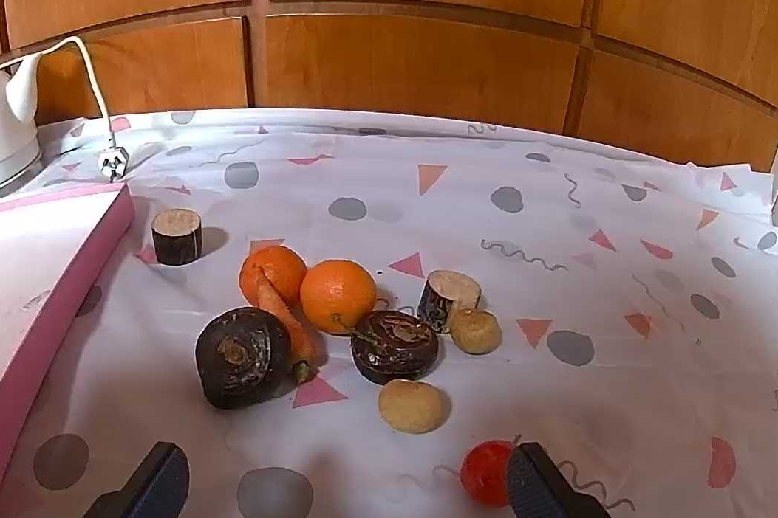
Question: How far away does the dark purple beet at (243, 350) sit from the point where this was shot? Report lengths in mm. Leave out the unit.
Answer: 204

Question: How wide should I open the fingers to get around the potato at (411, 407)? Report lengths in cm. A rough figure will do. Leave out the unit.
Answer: 3

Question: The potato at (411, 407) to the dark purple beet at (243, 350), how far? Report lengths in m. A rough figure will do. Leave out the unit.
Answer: 0.08

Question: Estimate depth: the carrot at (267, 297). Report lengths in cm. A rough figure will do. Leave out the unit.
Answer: 23

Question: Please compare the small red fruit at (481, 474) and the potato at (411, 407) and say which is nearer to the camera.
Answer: small red fruit

